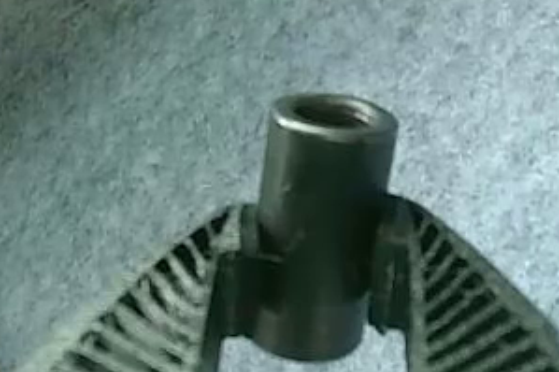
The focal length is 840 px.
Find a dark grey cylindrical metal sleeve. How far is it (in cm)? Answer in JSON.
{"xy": [331, 143], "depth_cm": 10.9}
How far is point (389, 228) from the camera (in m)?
0.116
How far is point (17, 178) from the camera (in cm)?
32.5
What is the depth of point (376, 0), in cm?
26.8
